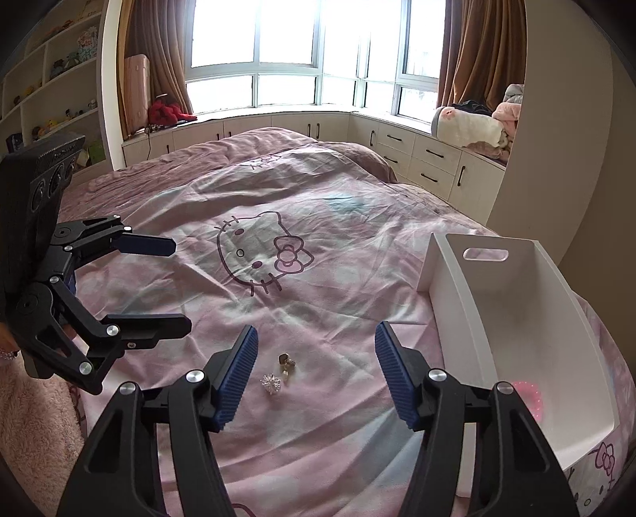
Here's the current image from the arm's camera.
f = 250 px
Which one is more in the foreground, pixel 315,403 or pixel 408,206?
pixel 315,403
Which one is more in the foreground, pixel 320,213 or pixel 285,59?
pixel 320,213
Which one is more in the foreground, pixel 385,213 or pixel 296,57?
pixel 385,213
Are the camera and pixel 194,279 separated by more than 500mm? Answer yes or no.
no
